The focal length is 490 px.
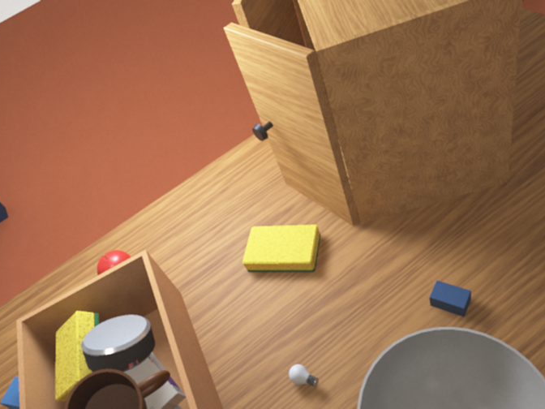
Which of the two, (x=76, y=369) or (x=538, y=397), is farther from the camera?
(x=76, y=369)

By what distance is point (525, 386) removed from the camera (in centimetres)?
50.8

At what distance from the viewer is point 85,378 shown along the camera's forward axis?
50.9 cm

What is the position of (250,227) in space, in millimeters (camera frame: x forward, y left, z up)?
(831, 38, -39)

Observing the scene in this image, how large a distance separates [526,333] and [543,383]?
118 mm

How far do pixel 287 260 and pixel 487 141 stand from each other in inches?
12.84

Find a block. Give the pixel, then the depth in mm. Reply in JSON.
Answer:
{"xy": [450, 298], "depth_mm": 619}

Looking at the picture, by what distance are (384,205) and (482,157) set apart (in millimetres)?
153

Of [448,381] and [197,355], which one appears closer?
[448,381]

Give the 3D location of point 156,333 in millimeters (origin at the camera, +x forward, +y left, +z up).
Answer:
(740, 176, -195)

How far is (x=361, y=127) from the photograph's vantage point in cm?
63.1

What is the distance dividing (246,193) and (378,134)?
0.32 metres

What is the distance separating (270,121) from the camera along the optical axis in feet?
2.42

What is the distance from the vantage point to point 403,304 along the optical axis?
657mm

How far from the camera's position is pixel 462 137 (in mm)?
663

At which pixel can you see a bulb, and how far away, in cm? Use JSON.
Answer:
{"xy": [302, 376], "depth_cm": 61.1}

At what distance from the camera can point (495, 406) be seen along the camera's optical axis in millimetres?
536

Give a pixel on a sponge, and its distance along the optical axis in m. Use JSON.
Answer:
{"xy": [282, 249], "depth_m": 0.744}

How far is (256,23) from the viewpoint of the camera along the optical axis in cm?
73.4

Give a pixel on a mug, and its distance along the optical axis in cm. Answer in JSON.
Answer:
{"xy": [113, 390], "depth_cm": 59.7}
